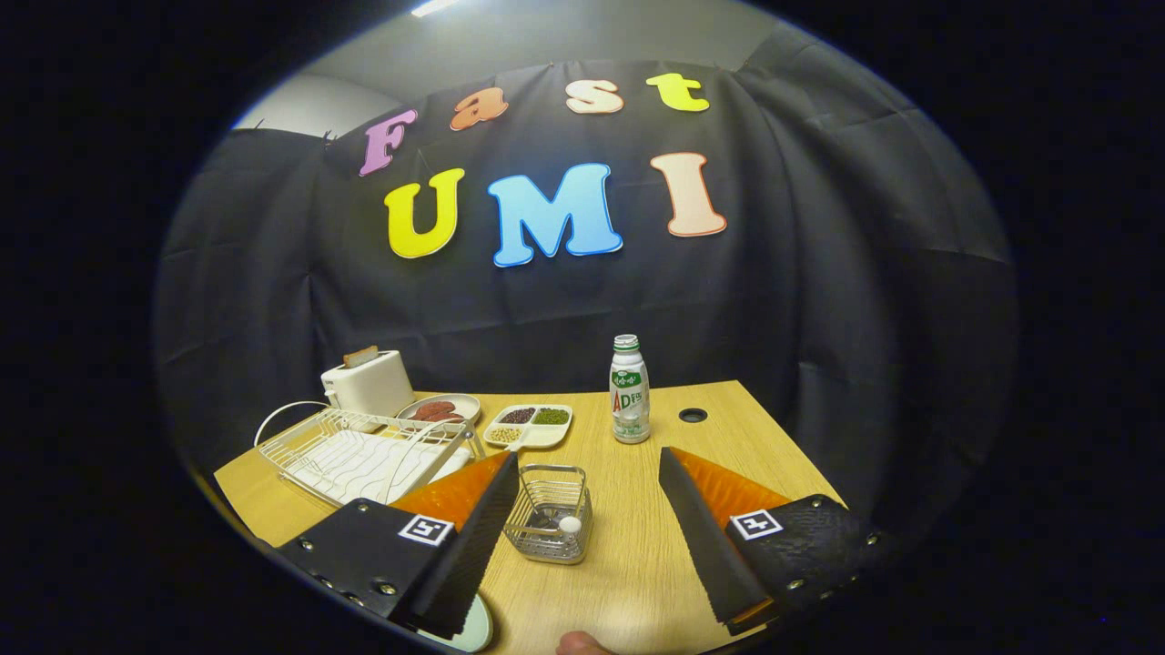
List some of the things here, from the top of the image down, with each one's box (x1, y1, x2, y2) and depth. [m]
- blue letter M: [487, 163, 623, 267]; 0.713 m
- yellow letter U: [384, 168, 465, 258]; 0.743 m
- white green bottle: [610, 334, 650, 444]; 0.442 m
- white toaster: [321, 350, 415, 418]; 0.558 m
- white divided plate: [396, 394, 481, 425]; 0.640 m
- white divided plate: [481, 404, 572, 448]; 0.490 m

